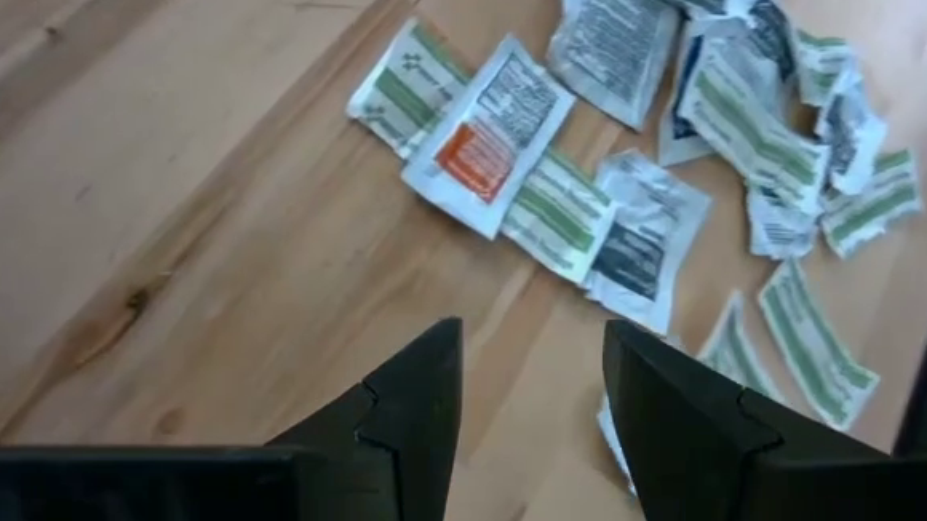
Q: How far forward of the tool tip is the green-white strip packet at (556, 222), along the tool axis?
A: ~63 millimeters
Q: How far forward of the tool tip is the white packet at (611, 47), along the tool axis?
A: ~98 millimeters
Q: How far forward of the tool tip is the green-striped packet at (838, 384), along the tool axis?
A: ~106 millimeters
Q: left or right for the green-striped packet at (838, 384)
A: right
Q: teleop check: sideways distance from claw to the white packet at (611, 47)?
A: right: 34 millimeters
Q: I need to center on the green-white strip packet at (556, 222). Shift left or right?
A: right
